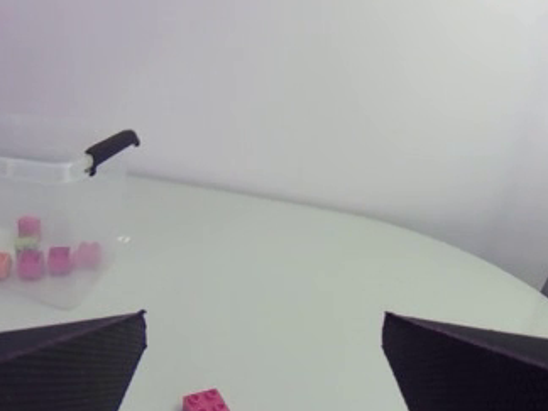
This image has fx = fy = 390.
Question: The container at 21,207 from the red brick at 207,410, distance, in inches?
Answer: Approx. 10.2 in.

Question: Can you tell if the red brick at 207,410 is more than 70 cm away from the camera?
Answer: No.

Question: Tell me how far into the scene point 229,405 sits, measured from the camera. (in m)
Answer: Approx. 0.312 m.

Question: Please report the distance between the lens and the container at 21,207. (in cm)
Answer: Approx. 32.0 cm.

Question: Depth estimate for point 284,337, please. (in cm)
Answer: Approx. 41.2 cm.

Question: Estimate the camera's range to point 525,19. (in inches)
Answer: Approx. 23.4 in.

